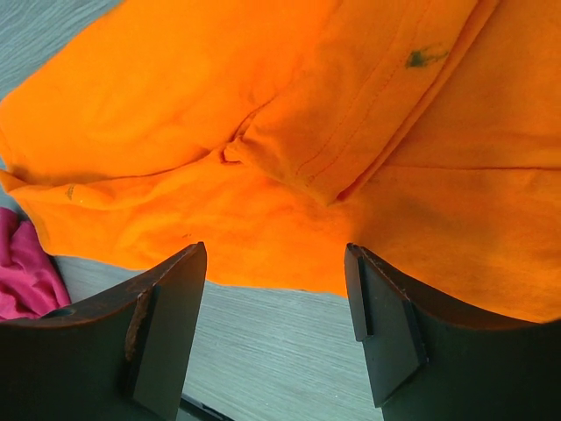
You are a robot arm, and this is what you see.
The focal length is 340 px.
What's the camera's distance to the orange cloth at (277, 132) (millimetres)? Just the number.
157
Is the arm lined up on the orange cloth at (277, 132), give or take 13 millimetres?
No.
